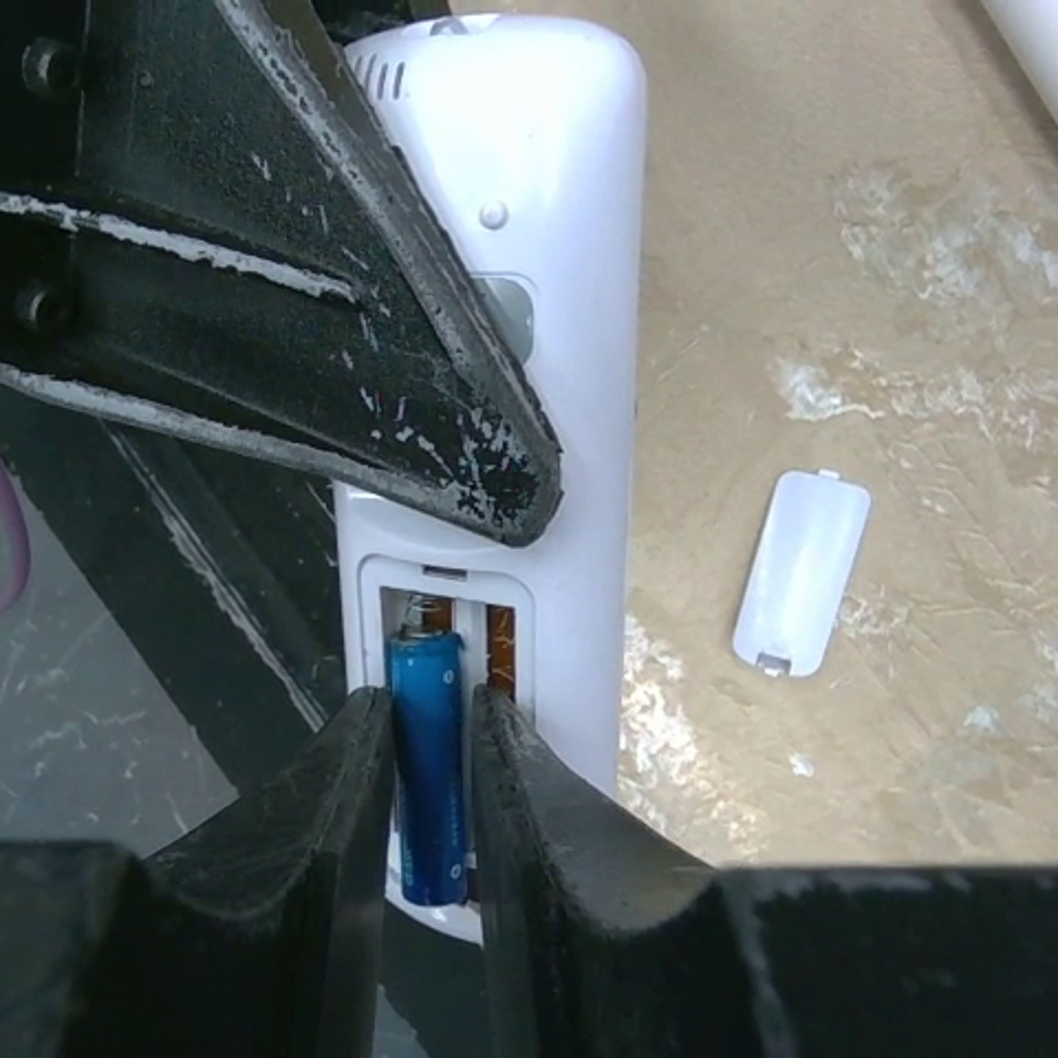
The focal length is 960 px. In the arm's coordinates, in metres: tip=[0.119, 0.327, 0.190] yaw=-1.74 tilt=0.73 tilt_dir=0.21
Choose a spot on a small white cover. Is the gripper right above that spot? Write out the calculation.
Small white cover: at (796, 583)
Going straight down, the gripper lands at: (429, 711)
Offset right in the image ≈ 0.060 m
Offset up in the image ≈ -0.006 m, ignoring height (the point only appears above the landing spot because of the viewpoint)
Image right, in the arm's axes = (cos(yaw), sin(yaw)) = (cos(-1.74), sin(-1.74)) = (-0.168, -0.986)
Image up, in the arm's axes = (-sin(yaw), cos(yaw)) = (0.986, -0.168)
Move = offset right * image right + offset up * image up = 0.060 * (-0.168, -0.986) + (-0.006) * (0.986, -0.168) = (-0.016, -0.058) m
New position = tip + move = (0.119, 0.327) + (-0.016, -0.058) = (0.103, 0.269) m
Length of the move = sqrt((-0.016)^2 + (-0.058)^2) = 0.060 m
Lined up (within 0.02 m)? 0.060 >= 0.02, so no
